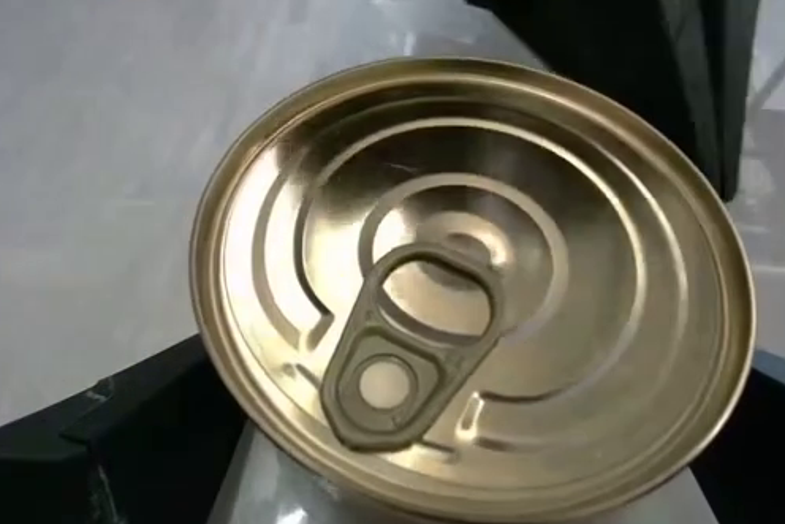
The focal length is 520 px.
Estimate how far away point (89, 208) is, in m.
0.127
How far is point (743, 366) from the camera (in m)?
0.069
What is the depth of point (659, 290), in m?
0.080
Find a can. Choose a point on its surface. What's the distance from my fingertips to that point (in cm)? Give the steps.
Where the fingertips would meet: pixel (465, 342), depth: about 10.9 cm
Can: pixel (474, 288), depth: about 8.3 cm
Forward = object depth - fingertip depth = 8.3 - 10.9 = -2.6 cm
Right of the fingertips: about -0.1 cm
Down from the fingertips: about -1.3 cm
Total distance = sqrt(forward^2 + right^2 + down^2) = sqrt((-2.6)^2 + (-0.1)^2 + (-1.3)^2) = 2.9 cm
